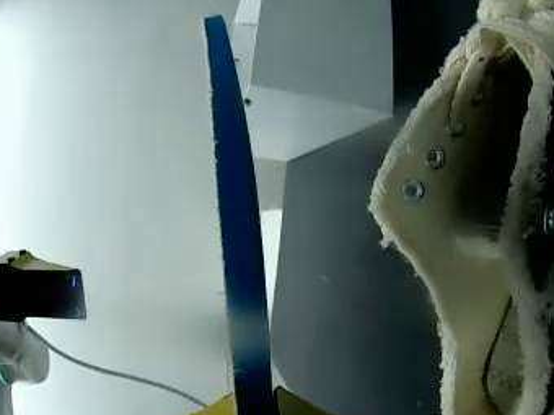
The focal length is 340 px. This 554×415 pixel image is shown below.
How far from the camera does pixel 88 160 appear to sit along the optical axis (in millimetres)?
1371

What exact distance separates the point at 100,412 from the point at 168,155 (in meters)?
1.25

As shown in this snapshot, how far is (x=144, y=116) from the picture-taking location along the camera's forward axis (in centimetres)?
141.8

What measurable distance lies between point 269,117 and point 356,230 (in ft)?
0.52

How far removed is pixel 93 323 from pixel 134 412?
476 mm

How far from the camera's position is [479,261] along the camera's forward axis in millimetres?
144

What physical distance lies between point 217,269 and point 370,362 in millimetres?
1264

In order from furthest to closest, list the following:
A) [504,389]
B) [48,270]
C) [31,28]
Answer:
1. [31,28]
2. [504,389]
3. [48,270]

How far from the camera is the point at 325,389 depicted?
15.15 inches

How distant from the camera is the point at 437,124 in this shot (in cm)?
13.3

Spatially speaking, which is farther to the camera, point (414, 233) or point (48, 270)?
point (414, 233)

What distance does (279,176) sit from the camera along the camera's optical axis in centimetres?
154.5

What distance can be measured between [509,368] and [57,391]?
175.9 cm

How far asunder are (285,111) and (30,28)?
5.888 feet

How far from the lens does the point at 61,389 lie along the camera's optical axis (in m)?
1.22

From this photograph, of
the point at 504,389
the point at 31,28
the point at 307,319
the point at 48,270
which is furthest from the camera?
the point at 31,28

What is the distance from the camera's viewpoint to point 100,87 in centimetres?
137.0

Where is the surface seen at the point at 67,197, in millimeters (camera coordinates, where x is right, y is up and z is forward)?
(-933, 80, 1350)

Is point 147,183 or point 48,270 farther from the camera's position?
point 147,183

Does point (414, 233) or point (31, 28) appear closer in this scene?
point (414, 233)

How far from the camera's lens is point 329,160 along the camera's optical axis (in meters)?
0.47

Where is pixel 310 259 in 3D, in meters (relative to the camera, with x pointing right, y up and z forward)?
(0.049, -0.076, 0.503)

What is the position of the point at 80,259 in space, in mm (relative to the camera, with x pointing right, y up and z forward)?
(-883, -205, 1362)
